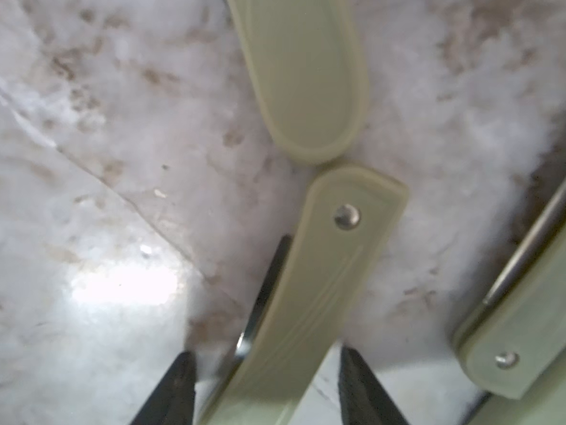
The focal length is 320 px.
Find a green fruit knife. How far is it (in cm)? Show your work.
Position in the image: (312, 297)
Endpoints: (255, 305), (333, 345)
Apparent span = sqrt((333 - 255)**2 + (345 - 305)**2) = 88 px
Actual span ~ 2.2 cm
Depth = focal length * actual span / apparent span = 320 * 2.2 / 88 = 8.0 cm
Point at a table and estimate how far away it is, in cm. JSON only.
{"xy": [16, 149], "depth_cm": 7.6}
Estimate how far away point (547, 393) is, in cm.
8.8
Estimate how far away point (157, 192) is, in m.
0.080
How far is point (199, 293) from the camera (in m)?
0.089
